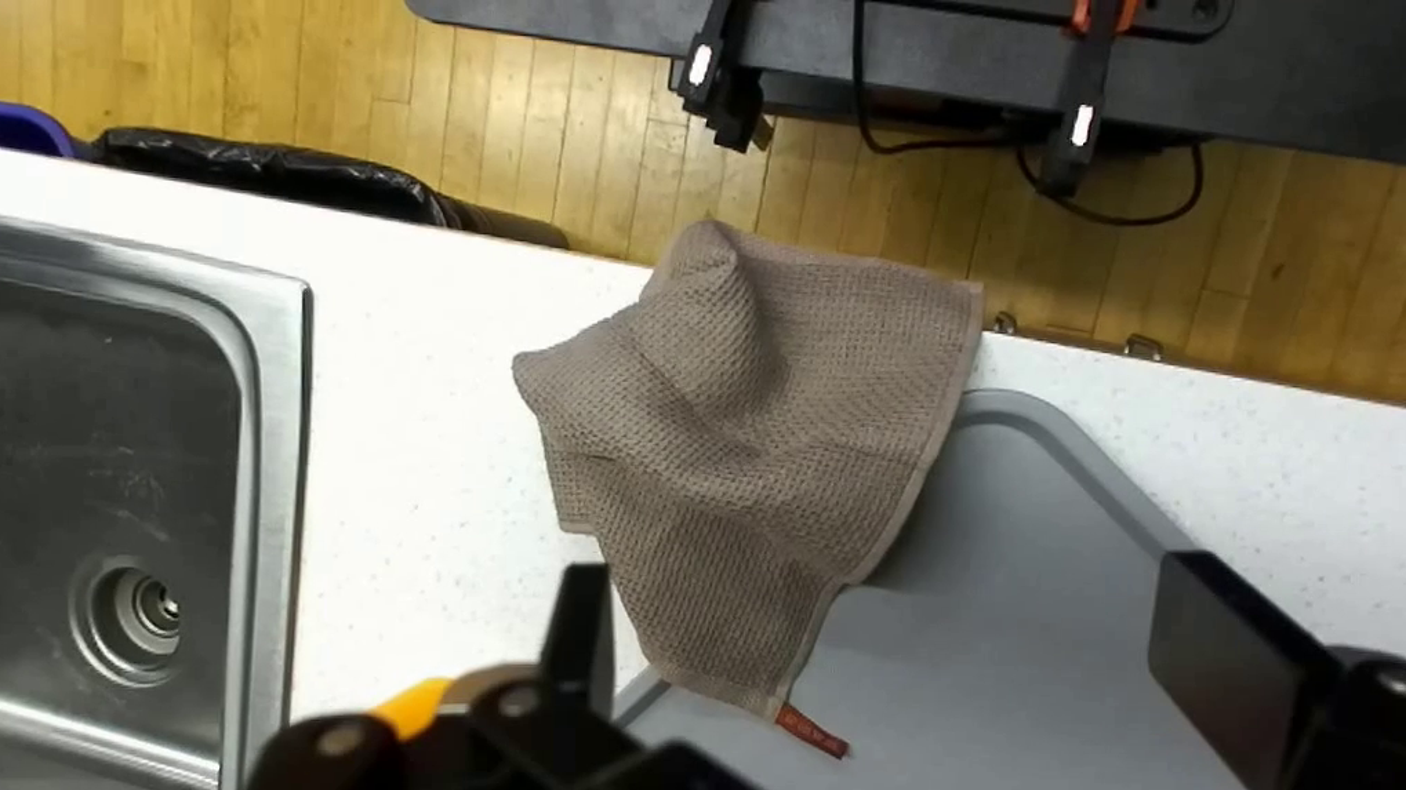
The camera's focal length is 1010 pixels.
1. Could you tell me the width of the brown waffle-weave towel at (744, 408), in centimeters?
I'd put it at 21.6 cm.
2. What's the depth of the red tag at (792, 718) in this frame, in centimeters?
Roughly 59.2 cm from the viewpoint.
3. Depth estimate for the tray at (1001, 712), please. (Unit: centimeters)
The depth is 57.1 cm.
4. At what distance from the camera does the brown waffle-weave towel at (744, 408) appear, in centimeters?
Around 53.2 cm.
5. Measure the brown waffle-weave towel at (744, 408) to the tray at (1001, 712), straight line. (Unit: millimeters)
The distance is about 227 mm.
